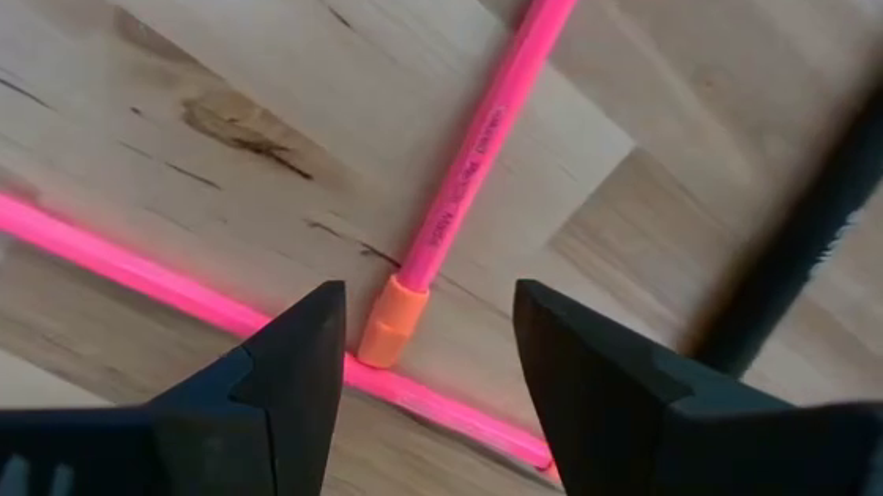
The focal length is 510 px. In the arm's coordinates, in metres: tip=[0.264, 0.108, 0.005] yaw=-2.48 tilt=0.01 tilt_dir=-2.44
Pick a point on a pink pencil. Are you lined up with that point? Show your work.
Pink pencil: at (401, 301)
Going straight down, the gripper lands at: (430, 270)
Error right in the image ≈ -0.008 m
Error up in the image ≈ -0.008 m
Image right, in the arm's axes = (cos(yaw), sin(yaw)) = (cos(-2.48), sin(-2.48)) = (-0.789, -0.614)
Image up, in the arm's axes = (-sin(yaw), cos(yaw)) = (0.614, -0.789)
Move = error right × image right + error up × image up = -0.008 × (-0.789, -0.614) + (-0.008) × (0.614, -0.789) = (0.001, 0.011) m
Target = tip + move = (0.264, 0.108) + (0.001, 0.011) = (0.265, 0.119) m
Distance to move = √(0.001² + 0.011²) = 0.011 m
Lined up (within 0.02 m)? 0.011 < 0.02, so yes
